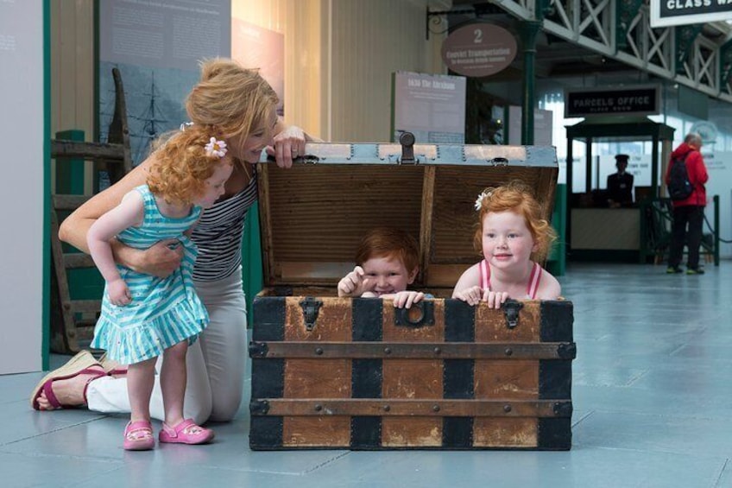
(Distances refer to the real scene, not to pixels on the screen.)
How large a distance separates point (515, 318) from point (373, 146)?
2.80 feet

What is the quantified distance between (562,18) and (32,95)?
9.91 meters

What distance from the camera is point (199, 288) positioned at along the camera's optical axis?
3.71 meters

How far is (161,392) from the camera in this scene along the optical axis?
11.3ft

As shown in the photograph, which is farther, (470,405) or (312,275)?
(312,275)

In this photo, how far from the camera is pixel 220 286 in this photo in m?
3.74

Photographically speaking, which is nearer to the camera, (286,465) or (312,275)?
(286,465)

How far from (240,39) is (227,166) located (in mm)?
6193

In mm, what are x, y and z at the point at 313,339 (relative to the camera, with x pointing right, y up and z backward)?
(-165, -299, -3152)

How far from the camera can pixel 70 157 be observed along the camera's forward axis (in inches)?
236

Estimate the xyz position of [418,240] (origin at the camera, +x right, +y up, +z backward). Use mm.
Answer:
(214, 14, -4090)

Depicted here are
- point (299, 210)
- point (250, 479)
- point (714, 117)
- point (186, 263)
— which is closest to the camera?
point (250, 479)

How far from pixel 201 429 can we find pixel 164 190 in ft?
2.72

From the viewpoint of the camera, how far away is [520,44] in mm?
15789

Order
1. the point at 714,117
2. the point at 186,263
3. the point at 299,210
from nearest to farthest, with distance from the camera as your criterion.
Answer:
the point at 186,263, the point at 299,210, the point at 714,117

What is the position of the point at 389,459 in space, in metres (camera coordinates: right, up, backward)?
(0.07, -0.67, -3.11)

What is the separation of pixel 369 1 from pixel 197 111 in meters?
8.60

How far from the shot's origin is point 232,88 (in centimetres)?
316

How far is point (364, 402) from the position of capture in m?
3.18

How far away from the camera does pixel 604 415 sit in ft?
12.9

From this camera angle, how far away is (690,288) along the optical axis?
11445 mm

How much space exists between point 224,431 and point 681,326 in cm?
479

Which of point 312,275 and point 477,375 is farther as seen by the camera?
point 312,275
